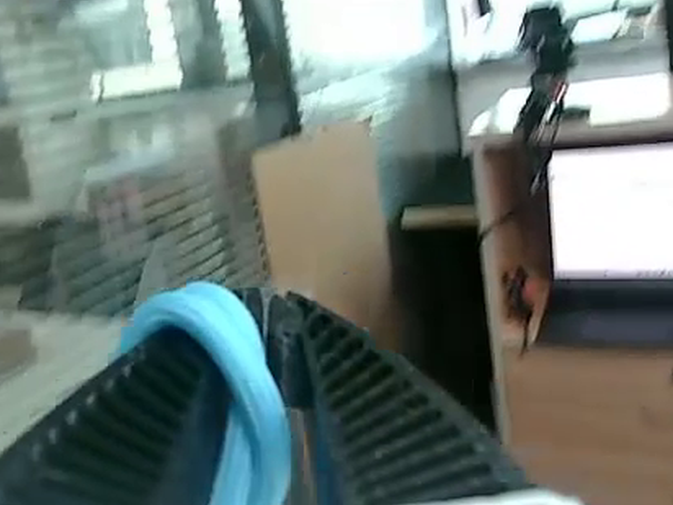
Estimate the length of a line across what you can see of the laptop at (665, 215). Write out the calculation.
Actual span ~ 39.2 cm
Endpoints: (665, 143), (665, 347)
Span in pixels = 347 - 143 = 204 px
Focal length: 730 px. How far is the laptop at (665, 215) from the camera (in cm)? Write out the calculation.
Distance from the camera = focal length * actual span / span in pixels = 730 * 39.2 / 204 = 140.3 cm
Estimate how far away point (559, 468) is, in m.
1.392
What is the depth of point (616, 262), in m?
1.508
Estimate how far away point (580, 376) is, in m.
1.342
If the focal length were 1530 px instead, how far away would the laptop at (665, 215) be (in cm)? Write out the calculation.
Distance from the camera = focal length * actual span / span in pixels = 1530 * 39.2 / 204 = 294.0 cm
